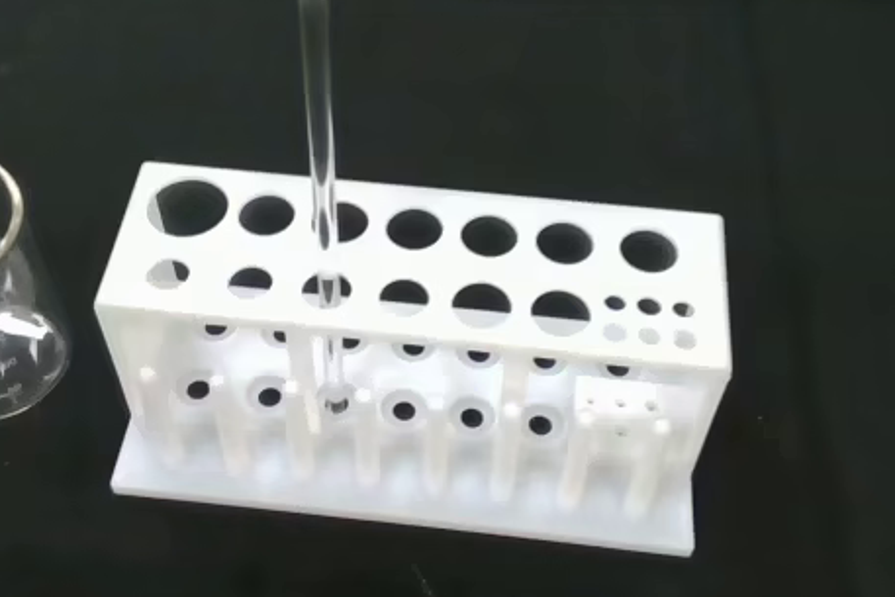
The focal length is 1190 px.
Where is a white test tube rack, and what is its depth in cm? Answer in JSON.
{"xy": [471, 417], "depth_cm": 49.9}
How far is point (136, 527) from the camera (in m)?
0.470
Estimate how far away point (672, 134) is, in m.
0.603
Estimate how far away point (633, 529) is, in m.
0.466
